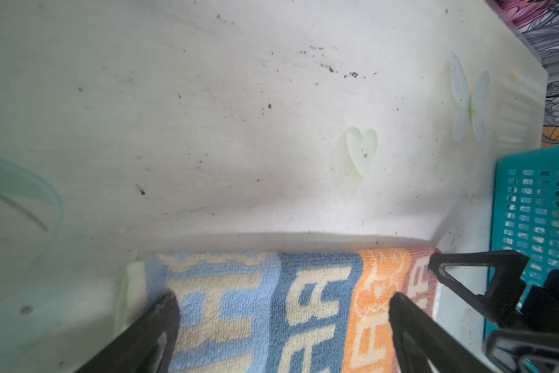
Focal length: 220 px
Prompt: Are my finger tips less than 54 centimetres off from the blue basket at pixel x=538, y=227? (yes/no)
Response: Yes.

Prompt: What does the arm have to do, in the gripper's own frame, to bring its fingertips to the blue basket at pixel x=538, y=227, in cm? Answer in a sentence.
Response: Go 30.5 centimetres to the right, 7.0 centimetres down and 14.3 centimetres forward.

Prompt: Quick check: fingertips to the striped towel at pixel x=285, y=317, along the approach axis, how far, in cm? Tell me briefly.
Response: Something like 1.5 centimetres.

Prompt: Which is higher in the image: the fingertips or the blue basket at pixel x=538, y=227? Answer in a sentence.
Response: In the image, the blue basket at pixel x=538, y=227 appears higher than the fingertips.

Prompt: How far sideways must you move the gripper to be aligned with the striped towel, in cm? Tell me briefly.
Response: Approximately 0.1 centimetres to the right.

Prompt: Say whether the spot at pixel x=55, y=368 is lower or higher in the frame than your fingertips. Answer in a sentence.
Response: In the frame, the spot at pixel x=55, y=368 appears lower than the fingertips.

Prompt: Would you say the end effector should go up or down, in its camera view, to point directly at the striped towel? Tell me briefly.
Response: Direction: down.

